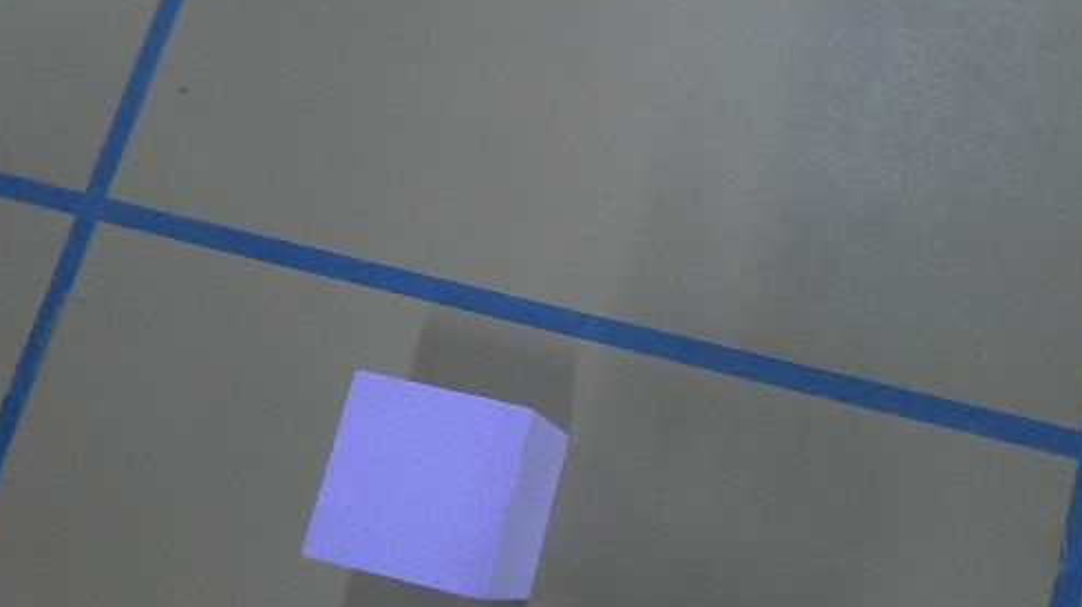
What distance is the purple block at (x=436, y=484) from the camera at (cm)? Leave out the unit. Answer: 31.8
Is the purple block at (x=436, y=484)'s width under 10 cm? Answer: yes
